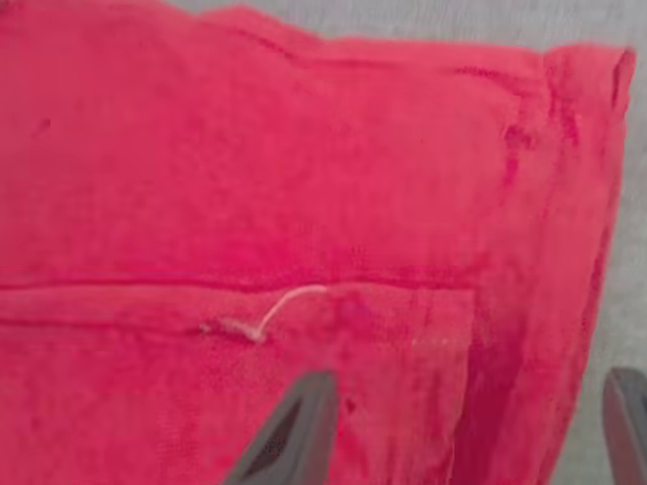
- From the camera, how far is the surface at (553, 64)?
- 18.6 centimeters
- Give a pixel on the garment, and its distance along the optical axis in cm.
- (69, 172), 21.6 centimeters
